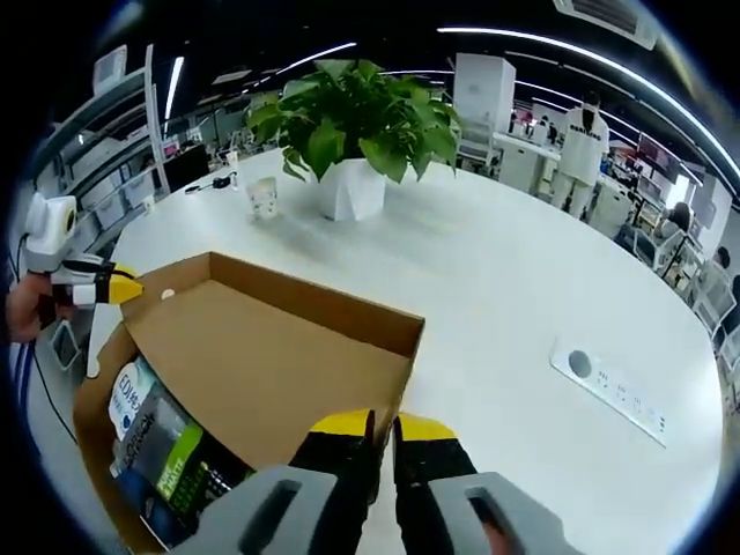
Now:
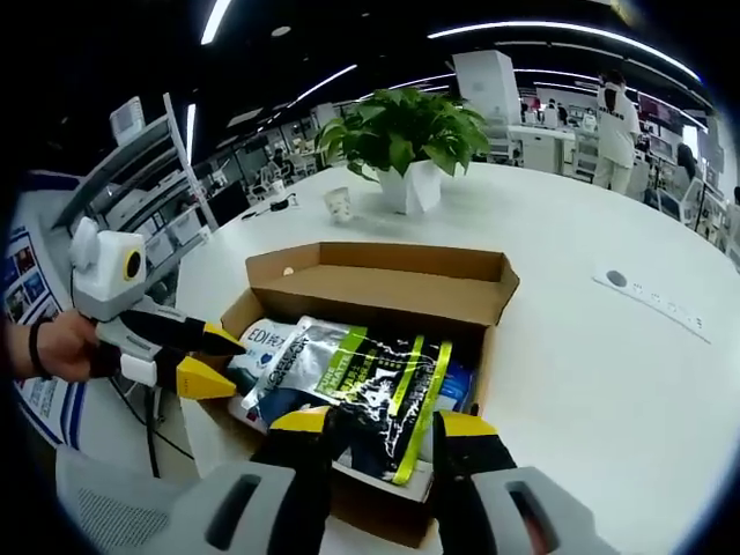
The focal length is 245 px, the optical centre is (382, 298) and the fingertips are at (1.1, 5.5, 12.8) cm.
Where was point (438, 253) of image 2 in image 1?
[342, 303]
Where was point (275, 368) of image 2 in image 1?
[130, 440]
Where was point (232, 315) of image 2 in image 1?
[107, 353]
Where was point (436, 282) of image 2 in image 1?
[328, 342]
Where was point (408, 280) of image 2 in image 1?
[296, 332]
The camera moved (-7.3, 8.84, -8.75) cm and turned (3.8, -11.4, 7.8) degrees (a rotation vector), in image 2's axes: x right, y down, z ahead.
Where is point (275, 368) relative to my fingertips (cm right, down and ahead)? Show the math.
In image 1: (130, 440)
Lens distortion: too large to triangulate
Depth by eye ≈ 20.8 cm
Right of the camera ≈ -10.0 cm
Down from the camera ≈ 6.6 cm
Offset = (right, down, depth) - fingertips = (-10.0, 6.6, 20.8) - (1.1, 5.5, 12.8) = (-11.1, 1.1, 8.0) cm
Between the fingers? no
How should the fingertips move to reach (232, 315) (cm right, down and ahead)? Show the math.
In image 1: (107, 353)
Lens distortion: too large to triangulate
Depth by eye ≈ 26.8 cm
Right of the camera ≈ -19.0 cm
Down from the camera ≈ 2.1 cm
Offset = (right, down, depth) - fingertips = (-19.0, 2.1, 26.8) - (1.1, 5.5, 12.8) = (-20.1, -3.4, 14.0) cm
Between the fingers? no
